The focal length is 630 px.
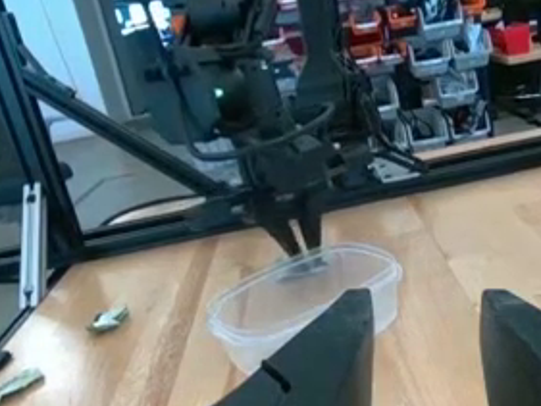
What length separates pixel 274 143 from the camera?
0.521 metres

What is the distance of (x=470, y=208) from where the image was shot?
65.5 centimetres

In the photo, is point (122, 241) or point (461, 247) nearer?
point (461, 247)

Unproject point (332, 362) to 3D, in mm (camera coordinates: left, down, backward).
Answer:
(-8, 19, -75)

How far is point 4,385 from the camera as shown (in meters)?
0.529

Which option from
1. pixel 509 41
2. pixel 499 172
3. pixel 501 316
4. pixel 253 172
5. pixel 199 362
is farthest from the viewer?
pixel 509 41

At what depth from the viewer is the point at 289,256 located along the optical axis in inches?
23.63

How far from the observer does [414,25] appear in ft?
7.074

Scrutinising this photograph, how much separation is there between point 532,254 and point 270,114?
25.9 cm

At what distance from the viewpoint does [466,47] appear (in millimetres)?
2146

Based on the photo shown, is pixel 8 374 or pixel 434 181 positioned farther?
pixel 434 181

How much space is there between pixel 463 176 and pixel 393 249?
0.192m

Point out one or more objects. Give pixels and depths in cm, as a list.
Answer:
- bin (305, 299): 54.4 cm

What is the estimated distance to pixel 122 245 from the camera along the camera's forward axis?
78.3 cm

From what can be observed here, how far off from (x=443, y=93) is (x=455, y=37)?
0.654 ft

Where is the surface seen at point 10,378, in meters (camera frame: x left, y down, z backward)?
(0.209, 0.143, -0.542)

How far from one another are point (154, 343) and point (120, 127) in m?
0.308

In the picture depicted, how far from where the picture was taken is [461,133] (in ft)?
7.419
